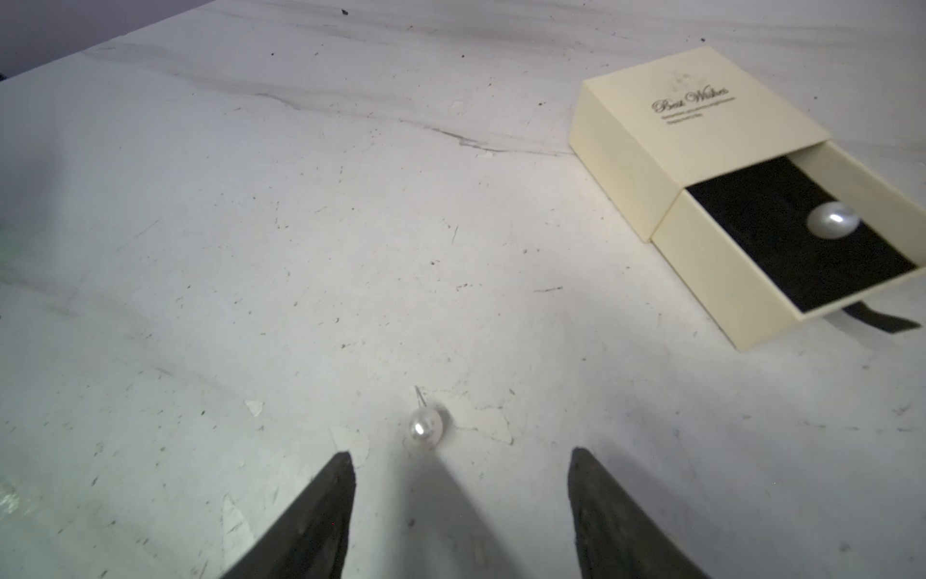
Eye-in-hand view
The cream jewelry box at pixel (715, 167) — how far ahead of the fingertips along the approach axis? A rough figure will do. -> Estimated 3 inches.
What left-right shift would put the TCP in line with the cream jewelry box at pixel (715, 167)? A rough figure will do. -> Roughly 4 inches to the right.
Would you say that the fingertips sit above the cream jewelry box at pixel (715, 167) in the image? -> No.
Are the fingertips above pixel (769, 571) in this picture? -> Yes.
